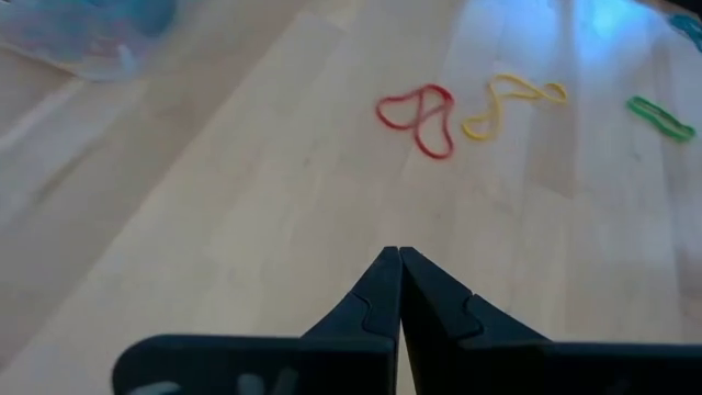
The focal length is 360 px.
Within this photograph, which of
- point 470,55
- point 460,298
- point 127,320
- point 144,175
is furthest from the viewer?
point 470,55

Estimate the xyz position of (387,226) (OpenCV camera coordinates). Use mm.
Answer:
(23, 17, 241)

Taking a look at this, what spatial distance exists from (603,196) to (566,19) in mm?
252

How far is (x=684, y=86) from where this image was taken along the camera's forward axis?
413mm

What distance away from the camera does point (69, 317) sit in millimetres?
177

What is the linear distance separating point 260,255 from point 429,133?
16.5cm

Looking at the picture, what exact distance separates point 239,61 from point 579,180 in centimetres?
29.9

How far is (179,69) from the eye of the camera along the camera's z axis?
261 mm

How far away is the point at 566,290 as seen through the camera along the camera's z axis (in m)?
0.25

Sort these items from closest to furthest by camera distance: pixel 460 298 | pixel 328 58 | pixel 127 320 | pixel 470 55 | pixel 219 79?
pixel 460 298 < pixel 127 320 < pixel 219 79 < pixel 328 58 < pixel 470 55

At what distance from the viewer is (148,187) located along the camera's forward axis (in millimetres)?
216

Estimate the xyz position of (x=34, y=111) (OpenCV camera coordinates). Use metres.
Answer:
(-0.202, -0.057, 0.222)

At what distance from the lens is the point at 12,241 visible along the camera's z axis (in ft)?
0.61

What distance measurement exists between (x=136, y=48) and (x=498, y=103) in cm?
30.1

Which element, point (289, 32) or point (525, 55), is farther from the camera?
point (525, 55)

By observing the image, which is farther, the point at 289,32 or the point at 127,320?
the point at 289,32

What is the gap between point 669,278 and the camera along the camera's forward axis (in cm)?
27.6

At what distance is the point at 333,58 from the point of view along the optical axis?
0.30m

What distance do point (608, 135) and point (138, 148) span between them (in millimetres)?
401

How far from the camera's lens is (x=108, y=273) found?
0.622ft

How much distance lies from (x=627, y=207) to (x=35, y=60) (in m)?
0.46

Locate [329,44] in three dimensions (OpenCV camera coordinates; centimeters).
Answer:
(-2.2, -13.8, 31.0)

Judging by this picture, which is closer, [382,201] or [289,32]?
[382,201]
